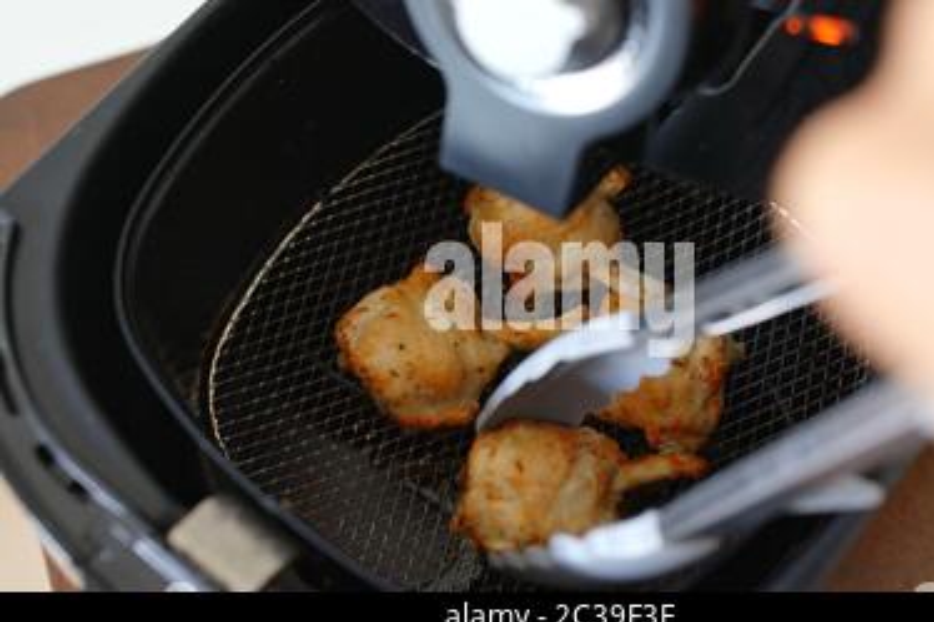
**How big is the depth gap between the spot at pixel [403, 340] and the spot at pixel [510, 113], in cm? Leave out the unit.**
12.2

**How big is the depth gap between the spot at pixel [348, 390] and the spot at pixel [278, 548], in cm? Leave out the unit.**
12.2

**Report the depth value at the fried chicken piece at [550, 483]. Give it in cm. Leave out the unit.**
69.6

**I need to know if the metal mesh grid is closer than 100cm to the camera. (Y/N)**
Y

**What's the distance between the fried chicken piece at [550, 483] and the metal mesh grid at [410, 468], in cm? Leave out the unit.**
5.7

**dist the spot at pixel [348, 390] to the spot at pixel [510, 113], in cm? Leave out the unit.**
17.0

